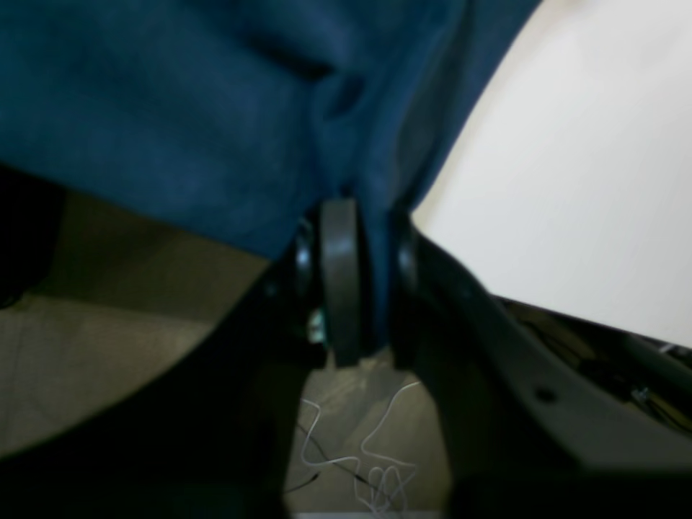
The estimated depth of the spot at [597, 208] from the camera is 0.161 meters.
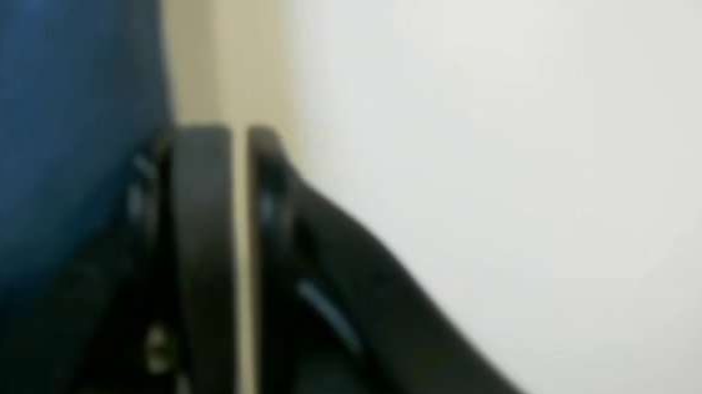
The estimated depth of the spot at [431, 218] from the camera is 0.139 meters.
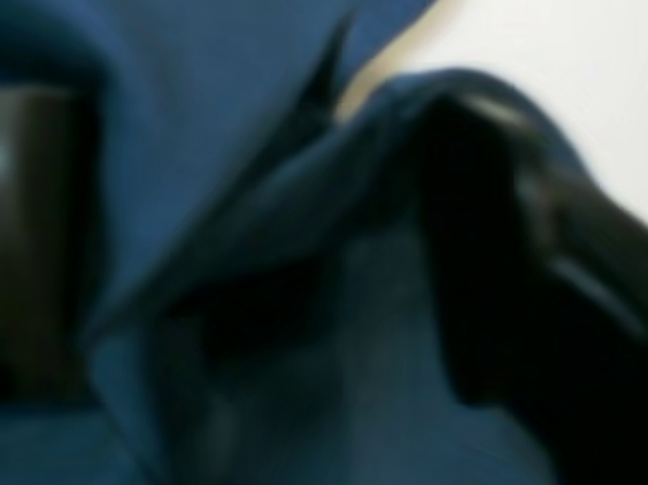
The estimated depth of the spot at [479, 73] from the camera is 0.138 meters.
